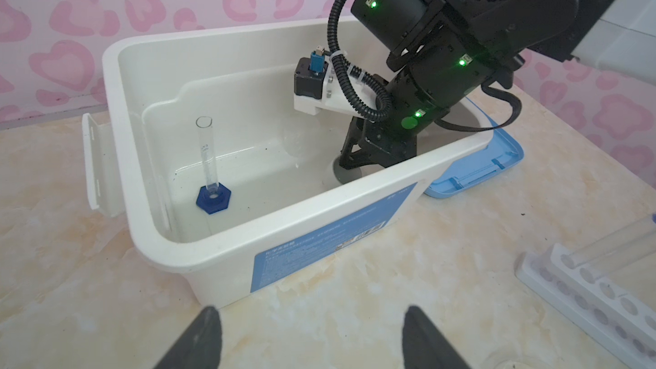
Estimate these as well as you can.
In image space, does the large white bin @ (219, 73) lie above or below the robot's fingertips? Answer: In the frame, the large white bin @ (219, 73) is above the robot's fingertips.
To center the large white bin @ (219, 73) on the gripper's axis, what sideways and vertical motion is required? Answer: 0.101 m to the left and 0.002 m up in the gripper's frame.
